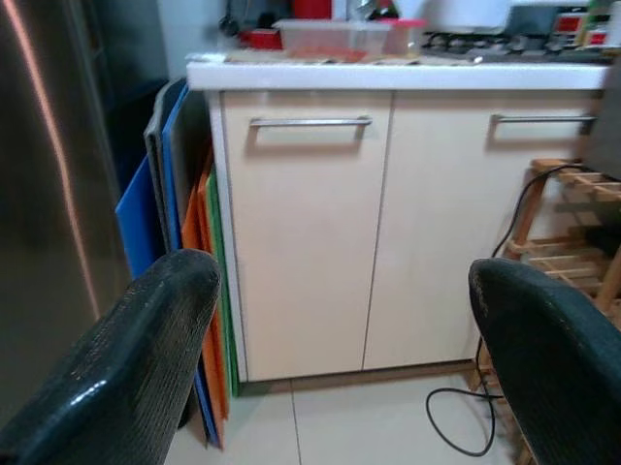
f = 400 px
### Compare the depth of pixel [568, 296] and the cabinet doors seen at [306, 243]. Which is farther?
cabinet doors seen at [306, 243]

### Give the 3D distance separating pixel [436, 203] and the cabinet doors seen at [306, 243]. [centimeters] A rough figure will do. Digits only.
27

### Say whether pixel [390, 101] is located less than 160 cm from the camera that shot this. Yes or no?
Yes

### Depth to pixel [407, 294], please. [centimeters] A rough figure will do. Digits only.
91

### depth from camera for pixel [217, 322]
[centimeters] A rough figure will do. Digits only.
84

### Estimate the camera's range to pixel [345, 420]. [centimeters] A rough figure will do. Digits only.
100

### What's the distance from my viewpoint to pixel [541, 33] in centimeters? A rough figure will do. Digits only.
102

